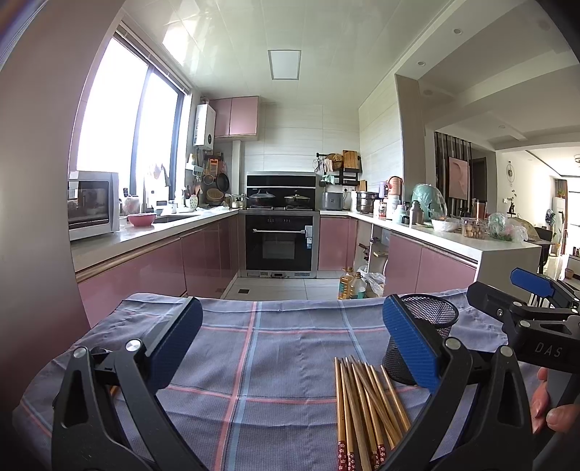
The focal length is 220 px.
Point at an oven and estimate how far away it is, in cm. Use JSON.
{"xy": [281, 241], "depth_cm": 251.3}
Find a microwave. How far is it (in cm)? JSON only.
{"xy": [103, 216], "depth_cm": 63.8}
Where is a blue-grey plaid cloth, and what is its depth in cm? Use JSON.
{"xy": [248, 398], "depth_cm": 20.3}
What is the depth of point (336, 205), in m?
2.592
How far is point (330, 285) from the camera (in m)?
2.386
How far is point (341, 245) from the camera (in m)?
2.528
